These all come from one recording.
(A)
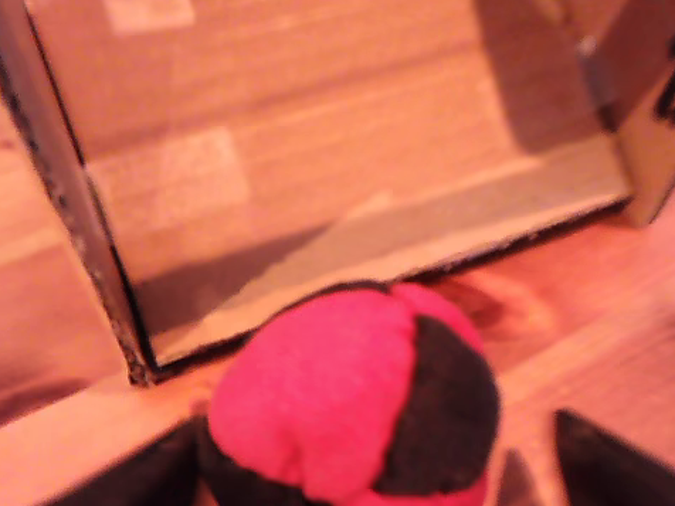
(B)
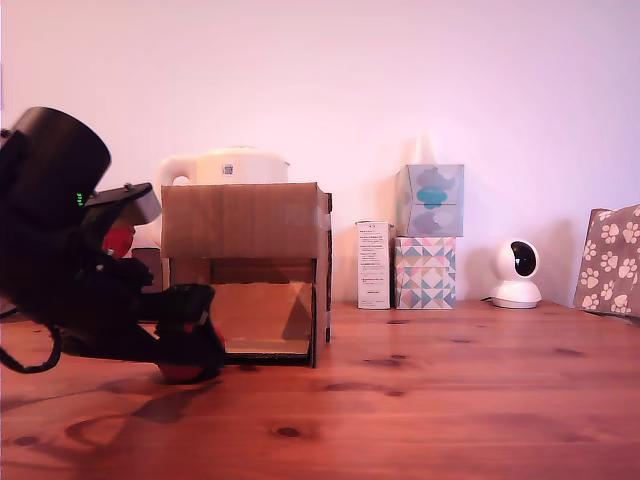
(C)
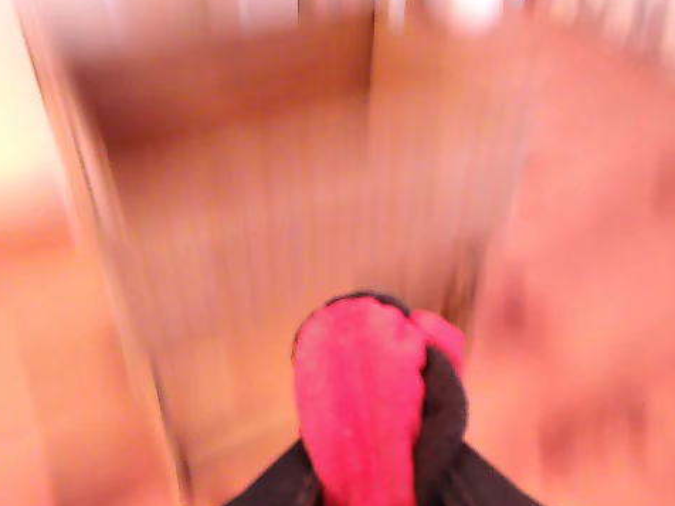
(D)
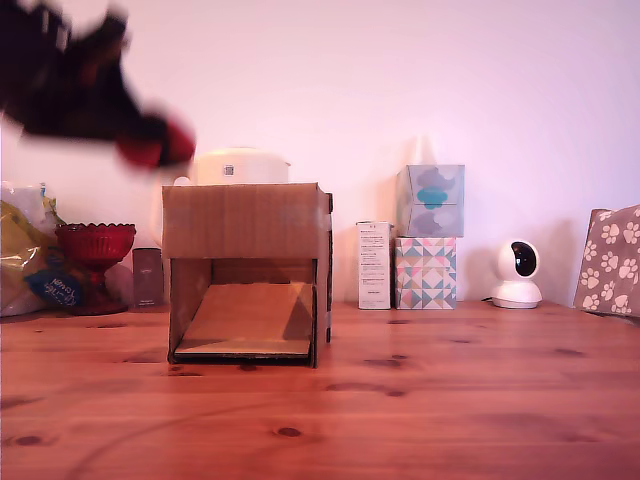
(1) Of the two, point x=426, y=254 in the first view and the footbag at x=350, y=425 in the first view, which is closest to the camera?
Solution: the footbag at x=350, y=425 in the first view
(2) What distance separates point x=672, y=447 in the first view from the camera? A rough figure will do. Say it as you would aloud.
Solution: one hundred forty-five millimetres
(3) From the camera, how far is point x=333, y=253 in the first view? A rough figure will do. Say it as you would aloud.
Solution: one hundred sixty-two millimetres
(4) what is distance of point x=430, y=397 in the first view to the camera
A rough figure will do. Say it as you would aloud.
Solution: one hundred four millimetres
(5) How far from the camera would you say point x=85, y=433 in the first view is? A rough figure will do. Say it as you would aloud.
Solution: one hundred forty-seven millimetres
